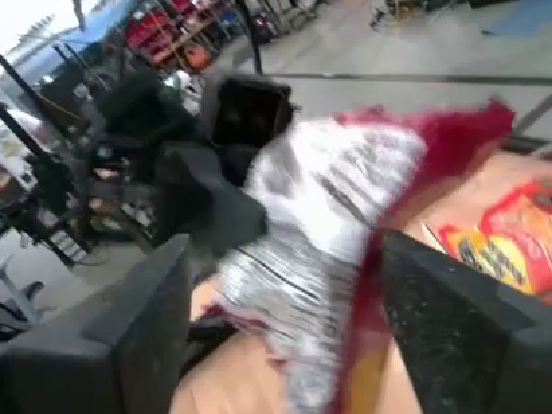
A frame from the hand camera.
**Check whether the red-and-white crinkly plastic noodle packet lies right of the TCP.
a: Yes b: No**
a

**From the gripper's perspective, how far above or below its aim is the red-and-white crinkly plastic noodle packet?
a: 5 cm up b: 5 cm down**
b

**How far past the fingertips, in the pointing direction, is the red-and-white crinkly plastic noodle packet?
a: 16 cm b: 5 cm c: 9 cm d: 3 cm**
d

